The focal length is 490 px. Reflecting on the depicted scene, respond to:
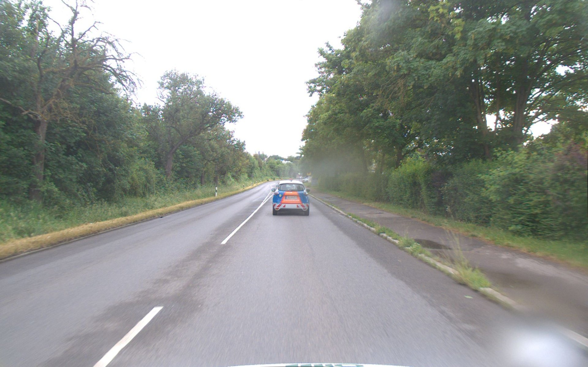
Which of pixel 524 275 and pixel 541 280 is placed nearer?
pixel 541 280

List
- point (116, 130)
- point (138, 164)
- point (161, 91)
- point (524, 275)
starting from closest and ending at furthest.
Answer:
1. point (524, 275)
2. point (116, 130)
3. point (138, 164)
4. point (161, 91)

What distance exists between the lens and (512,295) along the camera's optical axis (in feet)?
21.5

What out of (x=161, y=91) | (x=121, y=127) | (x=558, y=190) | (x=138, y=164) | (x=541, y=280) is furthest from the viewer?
(x=161, y=91)

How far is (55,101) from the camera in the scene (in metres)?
20.3

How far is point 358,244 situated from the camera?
40.2ft

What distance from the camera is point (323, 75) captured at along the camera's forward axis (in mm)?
47402

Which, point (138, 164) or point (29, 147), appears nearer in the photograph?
point (29, 147)

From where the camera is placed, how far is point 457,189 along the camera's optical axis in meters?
18.9

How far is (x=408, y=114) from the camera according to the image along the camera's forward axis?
19689mm

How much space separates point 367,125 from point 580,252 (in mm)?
25371

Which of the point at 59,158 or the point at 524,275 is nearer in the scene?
the point at 524,275

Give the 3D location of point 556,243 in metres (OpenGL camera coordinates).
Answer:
(5.23, -1.21, -10.02)

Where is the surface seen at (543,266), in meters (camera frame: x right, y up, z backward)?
(4.22, -1.41, -8.54)

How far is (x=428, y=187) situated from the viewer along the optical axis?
22.1 metres

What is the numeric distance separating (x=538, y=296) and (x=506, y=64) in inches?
505

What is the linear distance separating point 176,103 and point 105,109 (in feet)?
51.2

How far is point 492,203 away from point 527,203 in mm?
2521

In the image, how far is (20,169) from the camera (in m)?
18.9

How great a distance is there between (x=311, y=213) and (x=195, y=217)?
5.41 m

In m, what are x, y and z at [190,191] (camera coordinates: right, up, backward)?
(-9.51, -0.94, -43.40)

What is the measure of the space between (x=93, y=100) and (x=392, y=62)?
14.8 metres

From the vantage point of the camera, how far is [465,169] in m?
17.7
